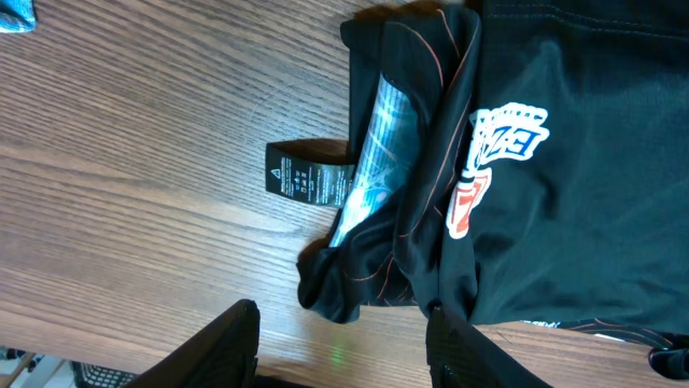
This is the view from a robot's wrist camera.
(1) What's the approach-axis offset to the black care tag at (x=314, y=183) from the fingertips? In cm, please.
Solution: Around 9.1 cm forward.
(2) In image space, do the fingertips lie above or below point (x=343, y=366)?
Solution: In the shot, the fingertips are above point (x=343, y=366).
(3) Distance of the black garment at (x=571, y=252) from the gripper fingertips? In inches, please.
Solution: 5.7 in away.
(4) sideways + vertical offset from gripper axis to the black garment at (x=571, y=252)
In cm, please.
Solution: Move 11.8 cm right and 3.4 cm down.
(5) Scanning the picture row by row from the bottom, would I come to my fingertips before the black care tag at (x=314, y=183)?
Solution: Yes.
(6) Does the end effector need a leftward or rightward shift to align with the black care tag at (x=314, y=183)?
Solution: Left!
